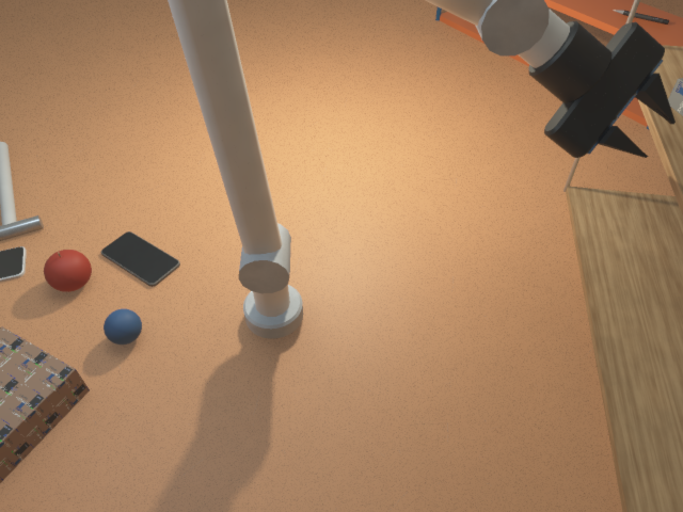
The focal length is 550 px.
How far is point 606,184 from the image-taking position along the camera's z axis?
1153 mm

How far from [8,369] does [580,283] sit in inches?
36.18

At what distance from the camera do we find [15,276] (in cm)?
97.5

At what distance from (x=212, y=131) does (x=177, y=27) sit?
11.9cm

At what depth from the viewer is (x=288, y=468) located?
744 mm

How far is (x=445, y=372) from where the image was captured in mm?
844

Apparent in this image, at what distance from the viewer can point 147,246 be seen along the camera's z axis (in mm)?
1021

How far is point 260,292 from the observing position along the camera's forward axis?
813 mm

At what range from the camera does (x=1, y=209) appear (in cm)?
107.3

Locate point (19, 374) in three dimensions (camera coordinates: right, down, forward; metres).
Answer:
(-0.454, 0.168, 0.775)

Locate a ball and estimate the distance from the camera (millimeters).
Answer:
(123, 326), 845 millimeters

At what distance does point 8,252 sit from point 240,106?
0.66 metres

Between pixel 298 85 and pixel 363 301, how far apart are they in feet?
2.40

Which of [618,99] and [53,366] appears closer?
[618,99]

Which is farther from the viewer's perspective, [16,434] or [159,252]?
[159,252]

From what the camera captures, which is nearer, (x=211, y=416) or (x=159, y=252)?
(x=211, y=416)

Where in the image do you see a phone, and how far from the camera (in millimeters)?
(141, 258), 1001 millimeters

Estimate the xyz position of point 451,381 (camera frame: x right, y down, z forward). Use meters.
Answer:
(0.168, 0.190, 0.834)

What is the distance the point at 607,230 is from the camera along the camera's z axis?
3.406ft
